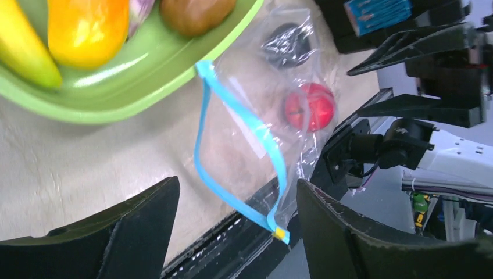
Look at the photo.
Looking down the gripper's axis, the fingertips are behind the red apple at (312, 105) by 0.202 m.
Horizontally, the red apple at (312, 105) is offset from the gripper to the right.
